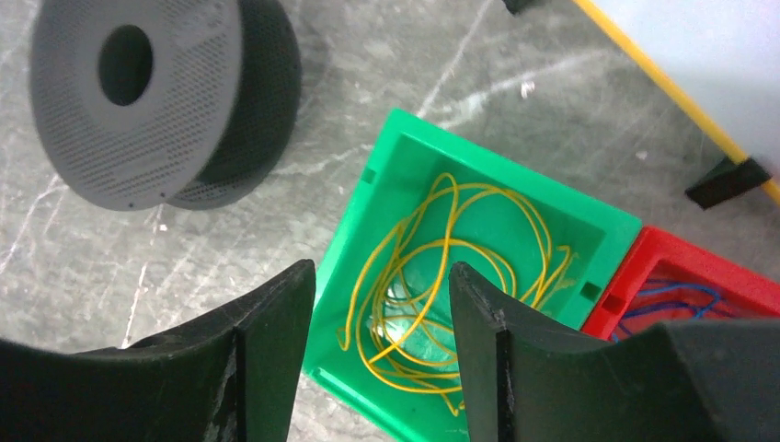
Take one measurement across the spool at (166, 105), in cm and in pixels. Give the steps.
True span ≈ 20.2 cm
Endpoints: (32, 105), (297, 105)
Span in pixels = 297 - 32 = 265 px
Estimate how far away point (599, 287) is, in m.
0.164
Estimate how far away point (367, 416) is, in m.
0.239
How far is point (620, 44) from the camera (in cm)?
20.9
